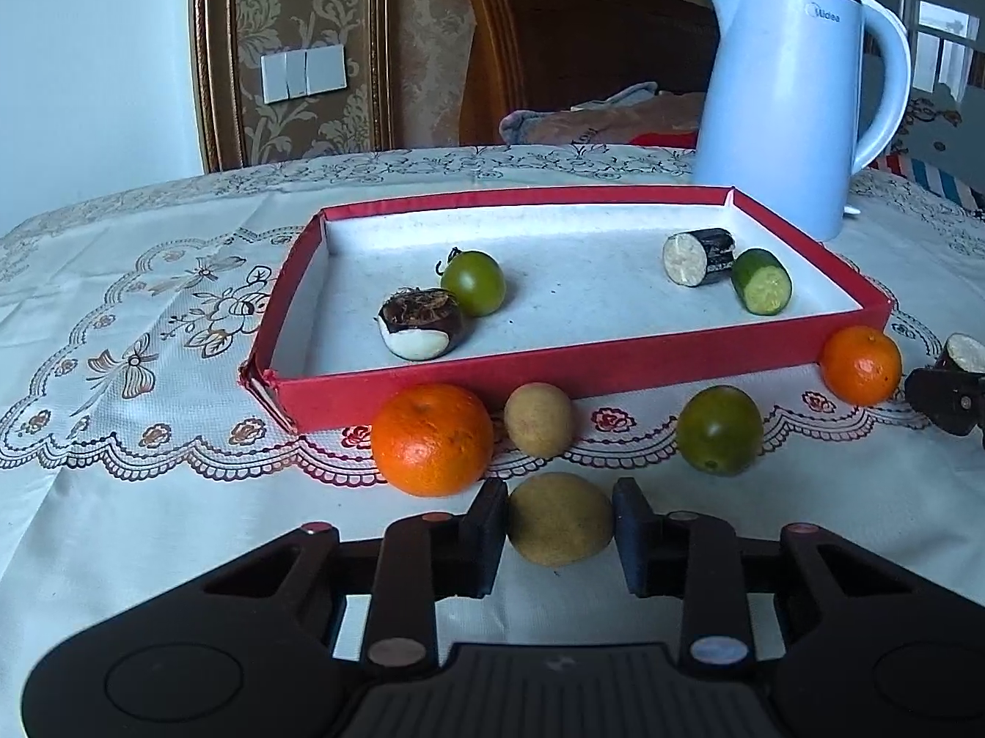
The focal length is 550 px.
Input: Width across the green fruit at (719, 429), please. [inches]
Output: Close to 1.3 in.
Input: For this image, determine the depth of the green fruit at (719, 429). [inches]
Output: 7.7 in.
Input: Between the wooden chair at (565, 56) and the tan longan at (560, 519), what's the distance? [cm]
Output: Close to 140.5 cm.
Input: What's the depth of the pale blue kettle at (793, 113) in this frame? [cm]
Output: Close to 39.1 cm.
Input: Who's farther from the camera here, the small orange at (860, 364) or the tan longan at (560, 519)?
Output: The more distant is the small orange.
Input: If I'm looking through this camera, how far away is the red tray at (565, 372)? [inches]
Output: The red tray at (565, 372) sits about 8.9 in away.
